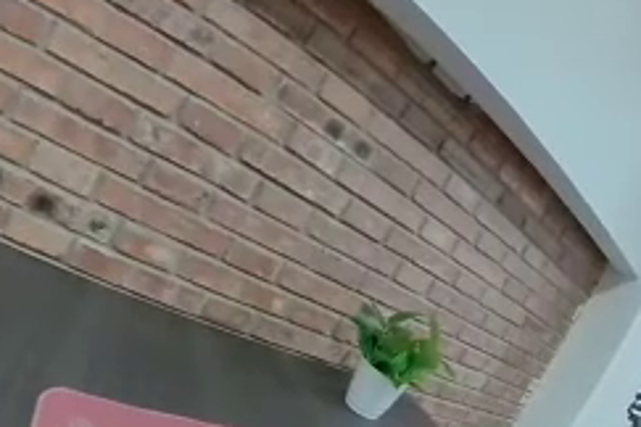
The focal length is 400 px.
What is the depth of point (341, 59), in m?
0.69
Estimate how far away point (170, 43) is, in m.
0.56
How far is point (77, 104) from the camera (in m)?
0.52
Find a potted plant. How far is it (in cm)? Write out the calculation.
Pixel: (399, 346)
Opposite edges: (357, 361), (446, 367)
Apparent size = √((446 - 357)² + (367 - 361)²) = 89 px
True size ≈ 17.0 cm
Depth = focal length × true size / apparent size = 400 × 17.0 / 89 = 76.4 cm
